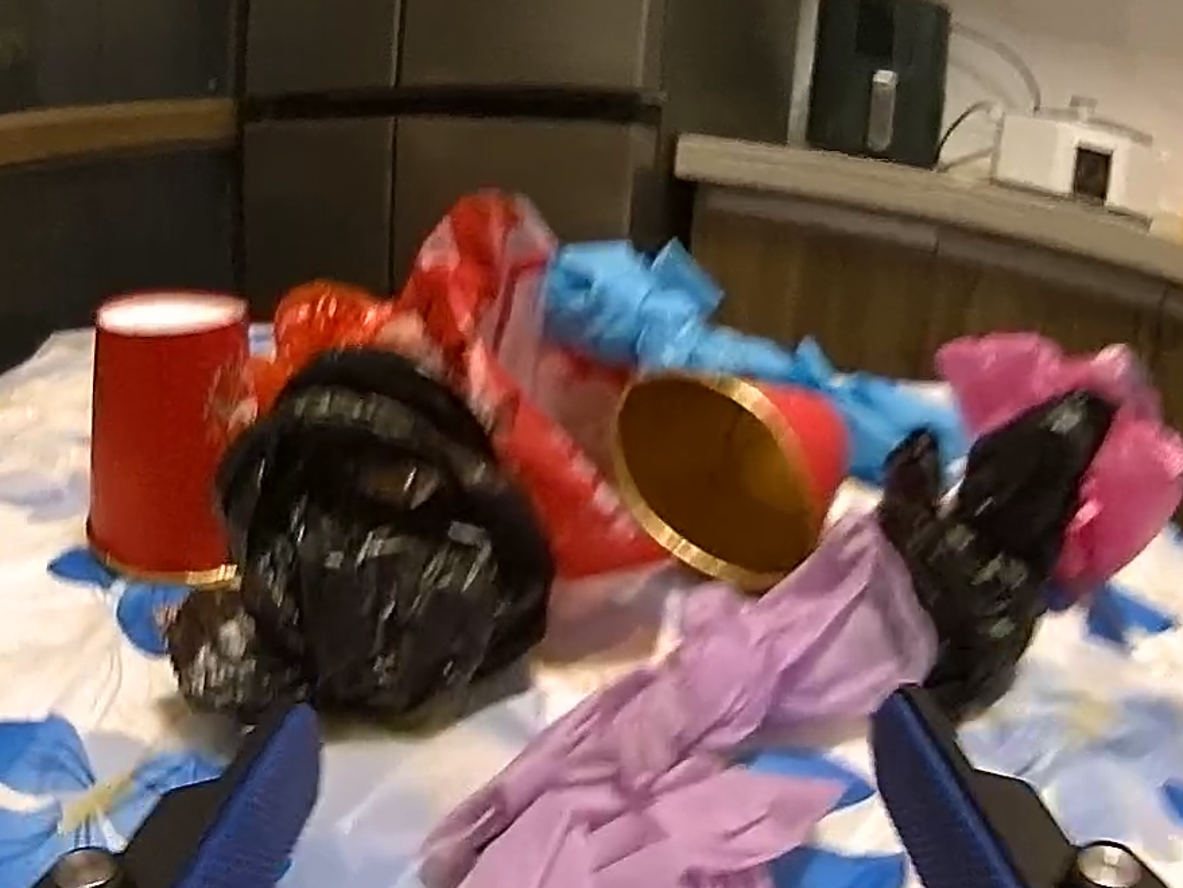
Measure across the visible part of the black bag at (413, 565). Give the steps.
Physical span: about 9.3 cm
Opposite edges: (216, 504), (547, 607)
Span in the image = sqrt((547 - 216)^2 + (607 - 504)^2) = 347 px
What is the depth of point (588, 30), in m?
0.87
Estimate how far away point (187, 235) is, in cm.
121.3
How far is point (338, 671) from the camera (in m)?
0.18
